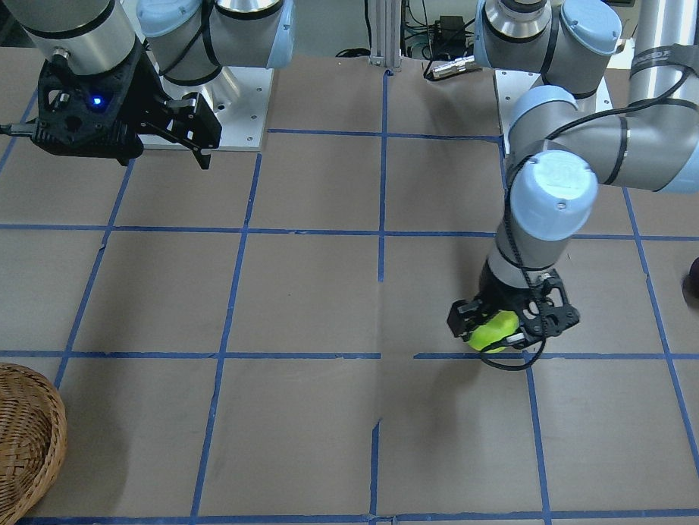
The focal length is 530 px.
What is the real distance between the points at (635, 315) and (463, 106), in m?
0.567
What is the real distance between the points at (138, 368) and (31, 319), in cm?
20.7
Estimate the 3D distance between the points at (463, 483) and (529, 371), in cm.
20.5
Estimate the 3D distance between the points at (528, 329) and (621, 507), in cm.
35.6
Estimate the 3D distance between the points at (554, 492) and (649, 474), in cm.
14.6
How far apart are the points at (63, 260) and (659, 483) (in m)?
1.030
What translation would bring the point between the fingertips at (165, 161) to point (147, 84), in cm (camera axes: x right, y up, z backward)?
4.4, 4.4, 12.6
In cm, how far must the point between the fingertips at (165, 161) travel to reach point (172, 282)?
34.2
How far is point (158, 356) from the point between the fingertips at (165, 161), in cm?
35.8
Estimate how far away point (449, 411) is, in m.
0.815
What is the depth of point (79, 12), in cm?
40.2
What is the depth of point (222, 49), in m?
0.923
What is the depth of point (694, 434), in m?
0.808
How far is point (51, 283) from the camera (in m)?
0.888
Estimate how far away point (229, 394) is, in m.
0.807
